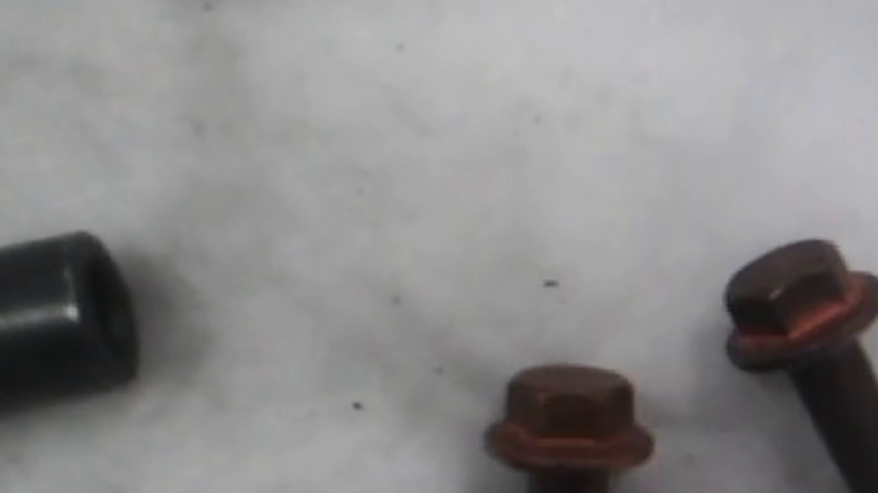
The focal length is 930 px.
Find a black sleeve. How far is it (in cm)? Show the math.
Position in the image: (37, 326)
Endpoints: (20, 245), (54, 401)
Size in pixels = sqrt((54 - 20)^2 + (401 - 245)^2) = 160 px
Physical size: about 1.7 cm
Depth = focal length * physical size / size in pixels = 930 * 1.7 / 160 = 9.9 cm
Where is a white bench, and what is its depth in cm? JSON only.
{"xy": [530, 134], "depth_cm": 11.6}
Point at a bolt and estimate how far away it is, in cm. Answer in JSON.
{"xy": [568, 423], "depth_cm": 10.7}
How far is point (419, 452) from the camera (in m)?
0.117
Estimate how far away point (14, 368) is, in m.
0.095
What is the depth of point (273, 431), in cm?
11.3
